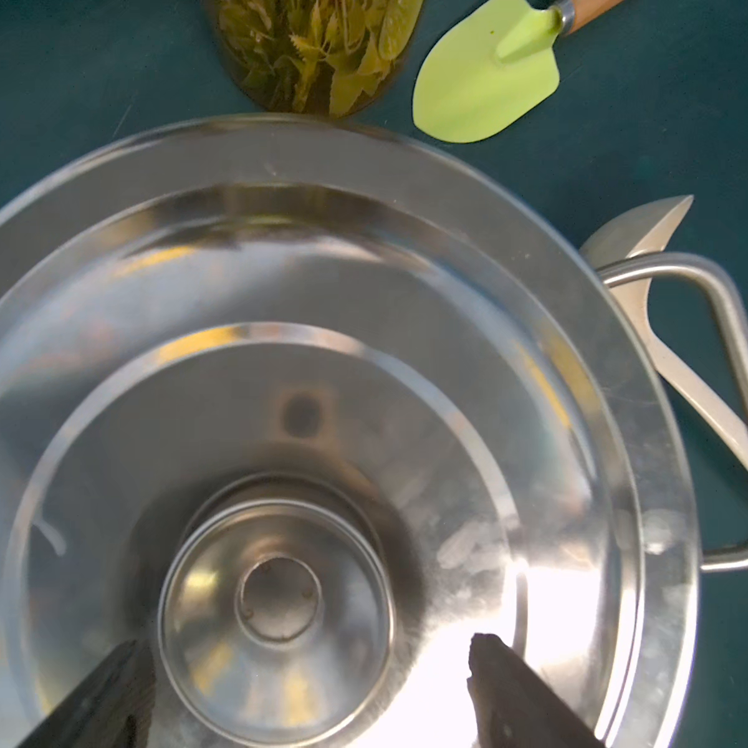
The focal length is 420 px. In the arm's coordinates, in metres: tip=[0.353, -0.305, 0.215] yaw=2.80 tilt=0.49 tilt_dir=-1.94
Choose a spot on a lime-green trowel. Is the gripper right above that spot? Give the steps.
Lime-green trowel: pixel (487, 73)
Where the gripper would land: (309, 475)
Offset right in the image ≈ 0.124 m
Offset up in the image ≈ 0.261 m
Image right, in the arm's axes = (cos(yaw), sin(yaw)) = (cos(2.80), sin(2.80)) = (-0.942, 0.335)
Image up, in the arm's axes = (-sin(yaw), cos(yaw)) = (-0.335, -0.942)
Move = offset right × image right + offset up × image up = 0.124 × (-0.942, 0.335) + 0.261 × (-0.335, -0.942) = (-0.204, -0.204) m
Goal = tip + move = (0.353, -0.305) + (-0.204, -0.204) = (0.149, -0.509) m
Length of the move = √((-0.204)² + (-0.204)²) = 0.288 m
Lined up (within 0.02 m)? 0.288 ≥ 0.02, so no
